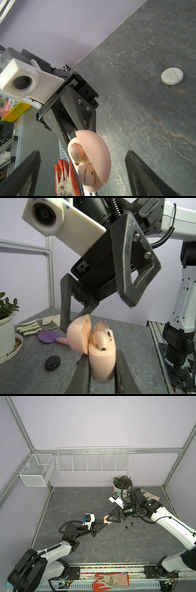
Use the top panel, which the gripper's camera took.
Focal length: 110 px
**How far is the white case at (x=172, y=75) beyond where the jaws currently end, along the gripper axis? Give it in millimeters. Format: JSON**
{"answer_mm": 236}

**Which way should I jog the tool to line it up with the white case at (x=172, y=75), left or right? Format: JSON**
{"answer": "right"}

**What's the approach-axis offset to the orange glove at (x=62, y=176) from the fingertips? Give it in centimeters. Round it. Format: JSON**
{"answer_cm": 17}

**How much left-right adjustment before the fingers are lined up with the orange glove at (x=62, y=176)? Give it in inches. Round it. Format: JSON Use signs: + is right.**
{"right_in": -3}

